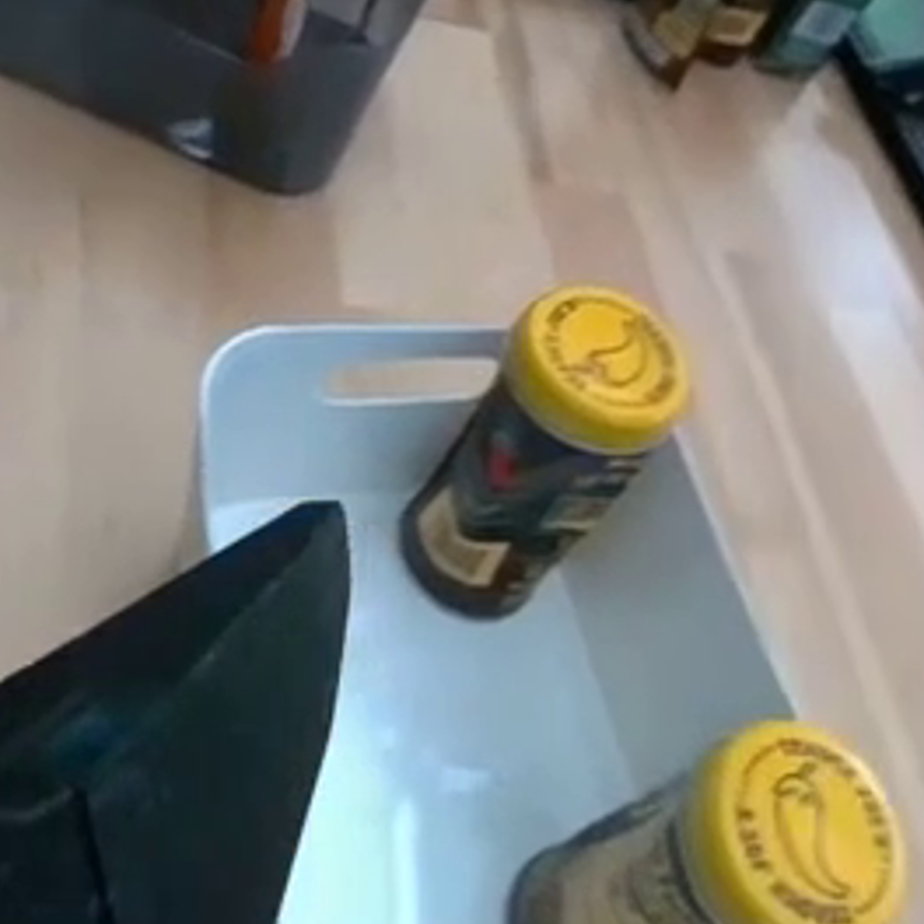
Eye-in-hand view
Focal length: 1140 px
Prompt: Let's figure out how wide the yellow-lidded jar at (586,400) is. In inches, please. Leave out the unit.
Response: 1.8

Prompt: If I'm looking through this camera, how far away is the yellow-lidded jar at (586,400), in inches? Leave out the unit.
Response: 11.3

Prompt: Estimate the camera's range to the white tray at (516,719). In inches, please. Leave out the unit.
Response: 13.6

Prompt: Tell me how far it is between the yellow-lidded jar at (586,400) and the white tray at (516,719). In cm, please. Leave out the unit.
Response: 11.7

